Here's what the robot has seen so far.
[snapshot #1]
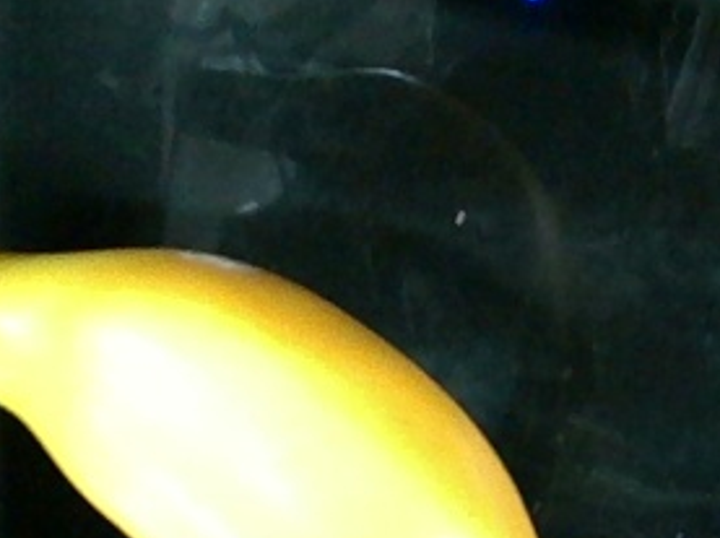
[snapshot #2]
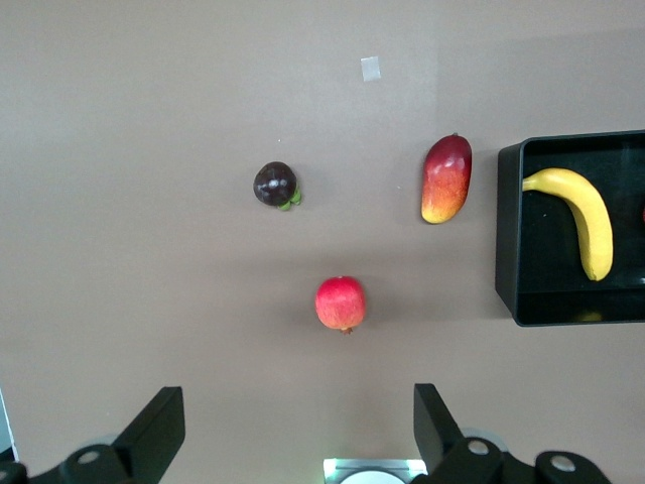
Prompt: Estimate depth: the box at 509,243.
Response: Estimated at 51.9 centimeters.

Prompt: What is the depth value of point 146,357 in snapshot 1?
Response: That's 11.9 centimeters.

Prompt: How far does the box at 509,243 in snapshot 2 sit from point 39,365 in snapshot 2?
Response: Straight line: 79.7 centimeters.

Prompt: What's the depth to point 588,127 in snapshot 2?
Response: Around 54.2 centimeters.

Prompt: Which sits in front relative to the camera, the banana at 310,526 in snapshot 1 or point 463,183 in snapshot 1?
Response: The nearer one is the banana at 310,526 in snapshot 1.

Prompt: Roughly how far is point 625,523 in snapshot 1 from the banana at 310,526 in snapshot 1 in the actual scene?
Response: My estimate is 10.8 centimeters.

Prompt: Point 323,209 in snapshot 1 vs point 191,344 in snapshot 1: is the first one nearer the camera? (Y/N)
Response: N

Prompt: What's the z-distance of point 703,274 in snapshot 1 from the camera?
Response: Estimated at 17.7 centimeters.

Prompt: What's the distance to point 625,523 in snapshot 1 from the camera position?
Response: 19.8 centimeters.

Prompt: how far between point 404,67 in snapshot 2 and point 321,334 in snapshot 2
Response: The distance is about 41.8 centimeters.

